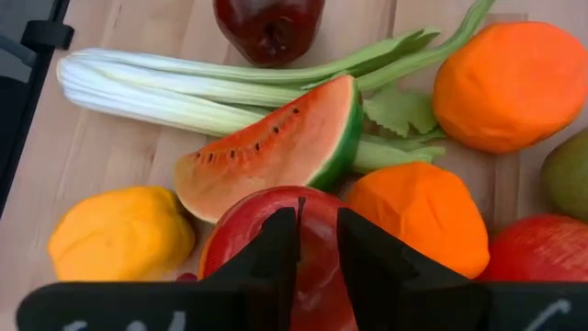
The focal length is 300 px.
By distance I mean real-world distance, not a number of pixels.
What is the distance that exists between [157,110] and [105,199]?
0.250ft

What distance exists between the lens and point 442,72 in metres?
0.176

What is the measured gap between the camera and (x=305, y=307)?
10.2cm

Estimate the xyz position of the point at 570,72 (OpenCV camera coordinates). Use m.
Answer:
(0.140, -0.048, 0.150)

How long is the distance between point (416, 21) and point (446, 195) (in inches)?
6.14

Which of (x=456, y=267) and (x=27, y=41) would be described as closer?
(x=456, y=267)

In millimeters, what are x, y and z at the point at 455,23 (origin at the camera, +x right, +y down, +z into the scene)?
(123, -108, 223)

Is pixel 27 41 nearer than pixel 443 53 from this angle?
No

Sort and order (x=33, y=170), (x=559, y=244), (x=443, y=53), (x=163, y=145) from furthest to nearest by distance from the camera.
(x=33, y=170)
(x=163, y=145)
(x=443, y=53)
(x=559, y=244)

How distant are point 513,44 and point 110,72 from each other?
0.883ft

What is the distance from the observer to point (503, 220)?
0.632 feet

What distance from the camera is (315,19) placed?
0.655 ft

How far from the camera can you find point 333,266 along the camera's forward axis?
0.105 metres

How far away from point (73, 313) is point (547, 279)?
0.173 meters

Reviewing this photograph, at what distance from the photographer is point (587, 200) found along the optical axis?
0.486 feet

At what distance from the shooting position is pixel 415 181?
0.492 feet

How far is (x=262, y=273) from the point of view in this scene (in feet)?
0.200

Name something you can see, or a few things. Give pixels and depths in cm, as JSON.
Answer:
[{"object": "long leek", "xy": [185, 87], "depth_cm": 22.6}, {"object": "yellow fruit", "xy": [120, 231], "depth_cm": 17.7}, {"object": "watermelon slice", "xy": [277, 152], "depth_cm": 18.1}, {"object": "dark red apple", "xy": [268, 28], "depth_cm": 19.4}]
